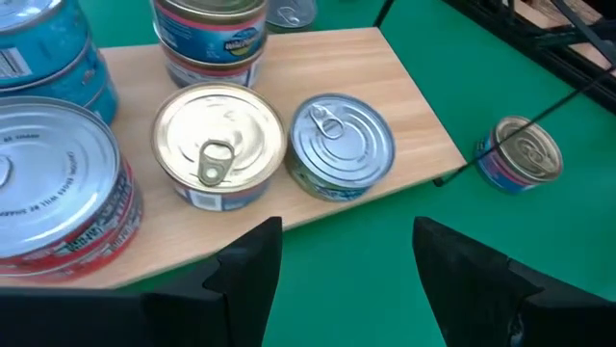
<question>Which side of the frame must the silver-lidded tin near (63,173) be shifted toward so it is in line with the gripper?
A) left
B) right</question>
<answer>B</answer>
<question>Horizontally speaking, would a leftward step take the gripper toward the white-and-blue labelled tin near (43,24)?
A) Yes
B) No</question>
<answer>A</answer>
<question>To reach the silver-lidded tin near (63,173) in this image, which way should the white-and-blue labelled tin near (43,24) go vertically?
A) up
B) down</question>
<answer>B</answer>
